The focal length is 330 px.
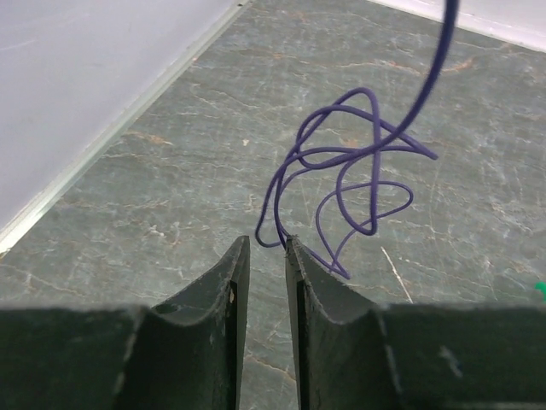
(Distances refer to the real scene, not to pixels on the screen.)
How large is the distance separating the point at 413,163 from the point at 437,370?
0.387 meters

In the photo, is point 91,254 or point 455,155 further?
point 455,155

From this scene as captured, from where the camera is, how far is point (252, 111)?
17.05 inches

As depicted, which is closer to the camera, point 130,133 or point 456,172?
point 456,172

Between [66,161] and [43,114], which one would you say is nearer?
[43,114]

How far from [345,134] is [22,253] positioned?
1.284 ft

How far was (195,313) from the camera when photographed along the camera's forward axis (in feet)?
0.238

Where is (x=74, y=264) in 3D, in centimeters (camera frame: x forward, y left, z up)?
(35.2, 21.0, -6.3)

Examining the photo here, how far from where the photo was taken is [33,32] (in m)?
0.360

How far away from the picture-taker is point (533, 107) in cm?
40.9

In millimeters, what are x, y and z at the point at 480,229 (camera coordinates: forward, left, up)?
(342, -217, -25)

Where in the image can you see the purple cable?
(345, 155)

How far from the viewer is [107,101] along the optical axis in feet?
1.558

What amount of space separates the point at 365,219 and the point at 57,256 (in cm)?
33.4

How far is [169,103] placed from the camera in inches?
17.66

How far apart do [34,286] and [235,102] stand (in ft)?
1.025

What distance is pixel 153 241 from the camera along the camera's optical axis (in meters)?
0.358

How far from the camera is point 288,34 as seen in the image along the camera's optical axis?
49.8 centimetres
